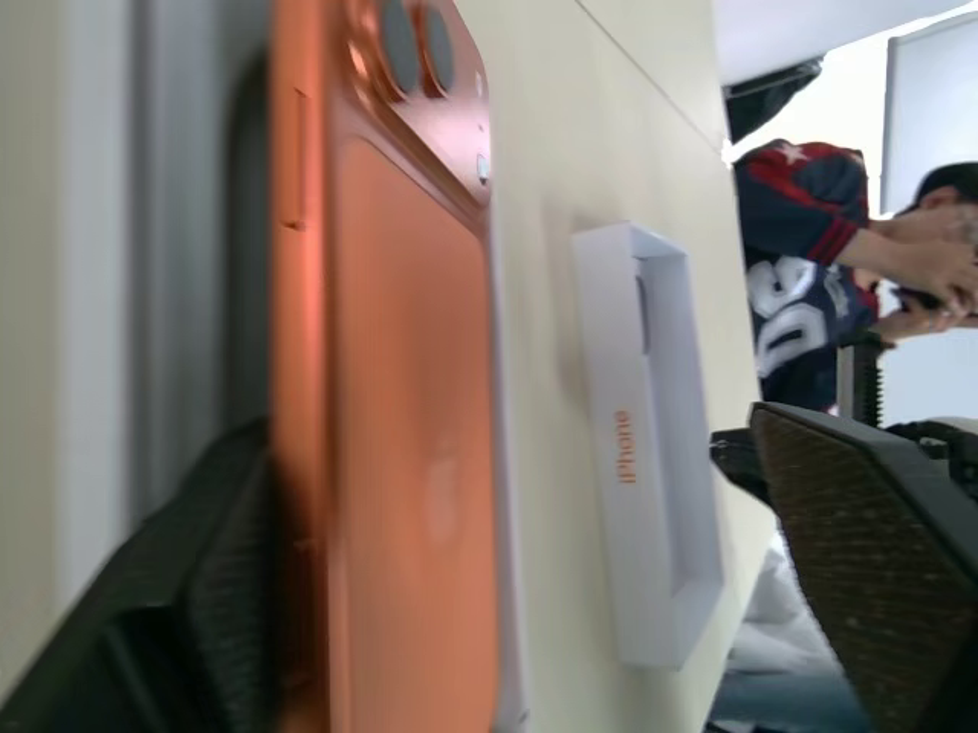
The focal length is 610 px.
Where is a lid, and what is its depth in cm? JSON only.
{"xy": [650, 460], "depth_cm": 26.5}
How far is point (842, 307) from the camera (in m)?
0.98
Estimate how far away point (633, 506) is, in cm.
27.0
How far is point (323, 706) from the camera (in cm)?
7.4
